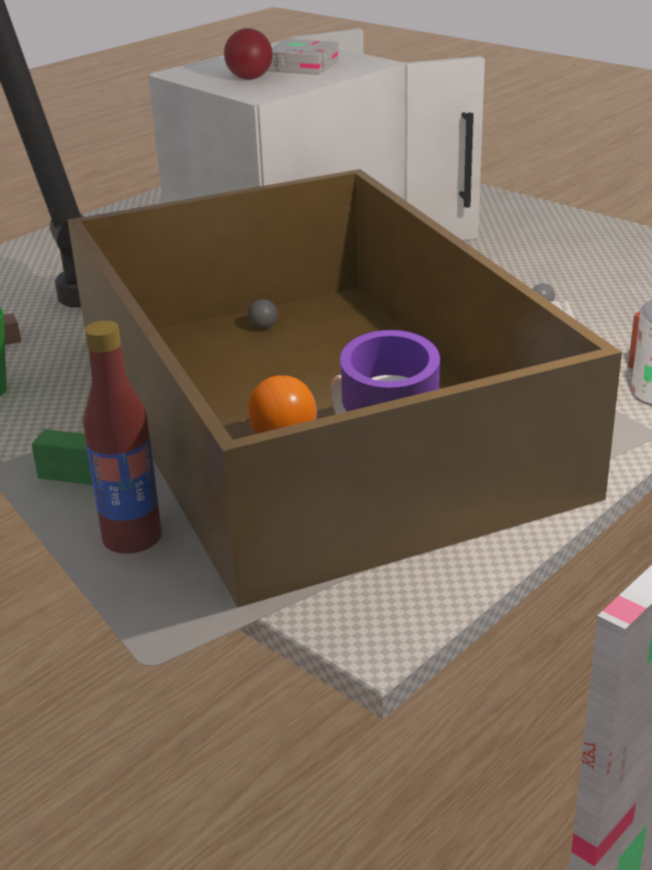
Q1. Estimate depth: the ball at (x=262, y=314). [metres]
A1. About 1.536 m.

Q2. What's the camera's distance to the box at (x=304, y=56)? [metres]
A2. That's 1.615 m.

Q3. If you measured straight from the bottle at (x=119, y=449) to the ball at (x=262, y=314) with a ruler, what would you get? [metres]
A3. My estimate is 0.487 m.

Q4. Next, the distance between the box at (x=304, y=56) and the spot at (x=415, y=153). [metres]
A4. They're about 0.220 m apart.

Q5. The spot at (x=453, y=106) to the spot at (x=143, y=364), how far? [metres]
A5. Best guess: 0.721 m.

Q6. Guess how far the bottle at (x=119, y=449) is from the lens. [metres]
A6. It's about 1.093 m away.

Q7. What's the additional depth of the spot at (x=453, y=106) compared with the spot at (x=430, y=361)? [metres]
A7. About 0.572 m further away.

